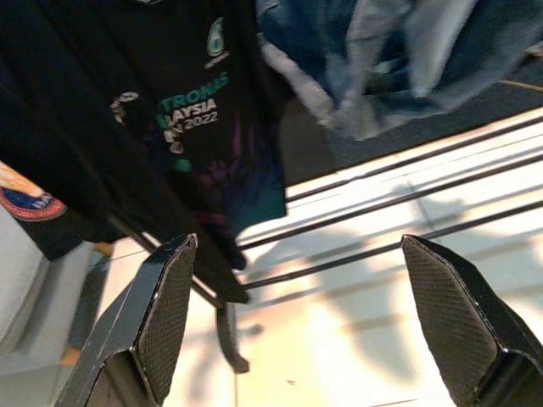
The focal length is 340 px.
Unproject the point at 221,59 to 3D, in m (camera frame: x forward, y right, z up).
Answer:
(0.475, -0.068, 0.191)

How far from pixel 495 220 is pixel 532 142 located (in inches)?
9.10

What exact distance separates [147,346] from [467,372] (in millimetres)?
71

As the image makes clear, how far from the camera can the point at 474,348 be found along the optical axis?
75mm

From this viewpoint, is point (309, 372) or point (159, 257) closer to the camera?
point (159, 257)

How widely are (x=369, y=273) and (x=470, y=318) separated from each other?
2.461 feet

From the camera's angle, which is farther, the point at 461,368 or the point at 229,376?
the point at 229,376

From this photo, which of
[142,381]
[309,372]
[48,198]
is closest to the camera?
[142,381]

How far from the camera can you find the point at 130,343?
6.8 centimetres

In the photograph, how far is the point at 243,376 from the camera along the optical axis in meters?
0.757

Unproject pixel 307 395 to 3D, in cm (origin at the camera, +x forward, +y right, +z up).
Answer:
(69.4, 7.5, -40.1)

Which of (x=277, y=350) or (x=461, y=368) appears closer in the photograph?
(x=461, y=368)

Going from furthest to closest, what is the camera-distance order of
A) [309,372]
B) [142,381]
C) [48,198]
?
[309,372], [48,198], [142,381]

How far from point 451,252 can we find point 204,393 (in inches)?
32.17

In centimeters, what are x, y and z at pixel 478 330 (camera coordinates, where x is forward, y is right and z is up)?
(7.4, 4.5, -2.9)

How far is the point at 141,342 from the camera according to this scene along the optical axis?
0.070m

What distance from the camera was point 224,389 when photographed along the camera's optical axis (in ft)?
2.471

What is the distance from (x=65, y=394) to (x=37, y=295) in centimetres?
88.4

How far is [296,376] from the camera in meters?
0.722

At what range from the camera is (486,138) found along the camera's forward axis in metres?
0.867

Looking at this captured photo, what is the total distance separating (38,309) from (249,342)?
484 millimetres

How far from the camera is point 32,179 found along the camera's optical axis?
366mm

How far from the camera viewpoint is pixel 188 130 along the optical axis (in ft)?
1.645
